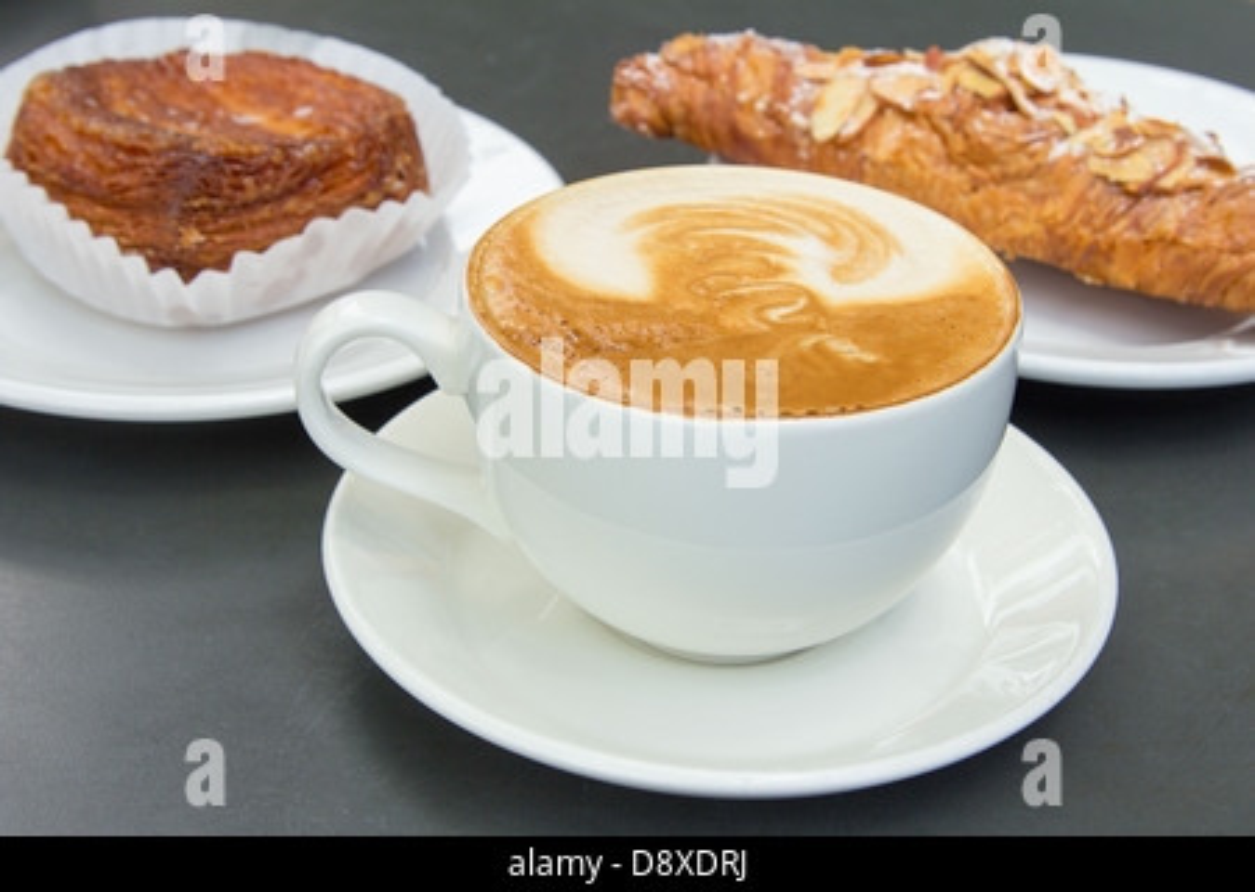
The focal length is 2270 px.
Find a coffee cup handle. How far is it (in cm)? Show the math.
Location: (369, 444)
Endpoints: (336, 302), (497, 536)
Apparent size = sqrt((497 - 336)^2 + (536 - 302)^2) = 284 px
Real size ≈ 5.7 cm
Distance = focal length * real size / apparent size = 2270 * 5.7 / 284 = 45.6 cm
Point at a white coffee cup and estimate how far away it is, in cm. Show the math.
Location: (687, 500)
Endpoints: (302, 416), (949, 539)
Apparent size = sqrt((949 - 302)^2 + (539 - 416)^2) = 659 px
Real size ≈ 12.1 cm
Distance = focal length * real size / apparent size = 2270 * 12.1 / 659 = 41.7 cm
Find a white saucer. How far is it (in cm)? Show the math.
Location: (726, 712)
Endpoints: (347, 623), (1094, 656)
Apparent size = sqrt((1094 - 347)^2 + (656 - 623)^2) = 748 px
Real size ≈ 14.5 cm
Distance = focal length * real size / apparent size = 2270 * 14.5 / 748 = 44.0 cm
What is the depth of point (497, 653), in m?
0.447
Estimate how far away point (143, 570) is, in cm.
48.6
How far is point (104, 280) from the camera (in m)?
0.577
